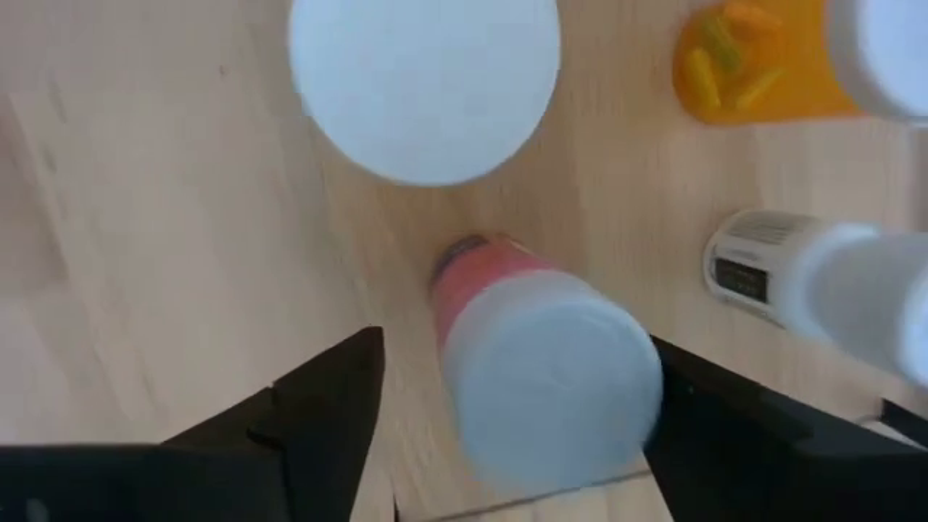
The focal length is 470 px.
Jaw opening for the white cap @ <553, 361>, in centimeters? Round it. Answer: About 4 cm, judging by the image.
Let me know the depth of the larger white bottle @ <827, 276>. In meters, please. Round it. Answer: The camera is 0.12 m from the larger white bottle @ <827, 276>.
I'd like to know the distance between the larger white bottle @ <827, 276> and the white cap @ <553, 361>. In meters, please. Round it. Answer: Estimated: 0.09 m.
